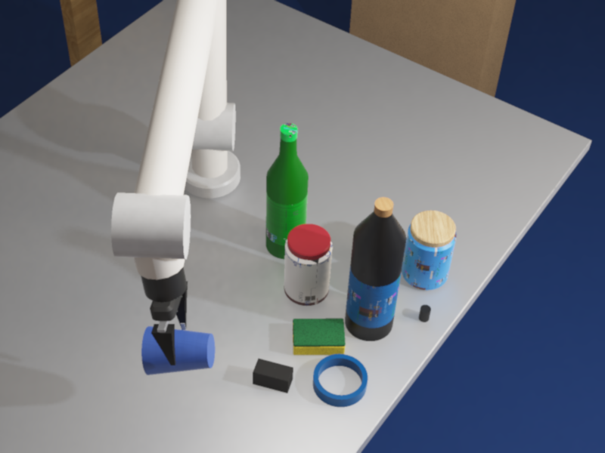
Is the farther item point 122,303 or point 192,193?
point 192,193

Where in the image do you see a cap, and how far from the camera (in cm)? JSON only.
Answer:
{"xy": [424, 313], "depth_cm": 186.9}

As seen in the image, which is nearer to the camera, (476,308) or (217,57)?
(217,57)

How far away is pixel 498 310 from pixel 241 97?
109.6 centimetres

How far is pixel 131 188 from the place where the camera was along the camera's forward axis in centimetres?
209.4

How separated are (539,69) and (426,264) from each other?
2035 mm

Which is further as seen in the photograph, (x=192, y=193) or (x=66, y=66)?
(x=66, y=66)

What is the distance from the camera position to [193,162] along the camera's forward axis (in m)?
2.067

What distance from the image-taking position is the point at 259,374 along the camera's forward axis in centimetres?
175.8

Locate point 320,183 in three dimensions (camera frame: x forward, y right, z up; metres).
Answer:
(2.121, 0.036, 0.089)

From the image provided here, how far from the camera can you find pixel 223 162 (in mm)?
2061

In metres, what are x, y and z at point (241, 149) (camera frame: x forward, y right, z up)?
(2.181, -0.128, 0.162)

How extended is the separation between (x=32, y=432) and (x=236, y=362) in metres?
0.362

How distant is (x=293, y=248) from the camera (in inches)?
71.16

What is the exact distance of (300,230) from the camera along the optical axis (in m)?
1.837

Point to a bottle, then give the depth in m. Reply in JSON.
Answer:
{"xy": [285, 192], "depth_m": 1.846}

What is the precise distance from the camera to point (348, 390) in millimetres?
1782

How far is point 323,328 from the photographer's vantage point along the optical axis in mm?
1830

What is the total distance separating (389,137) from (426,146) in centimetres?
8.3
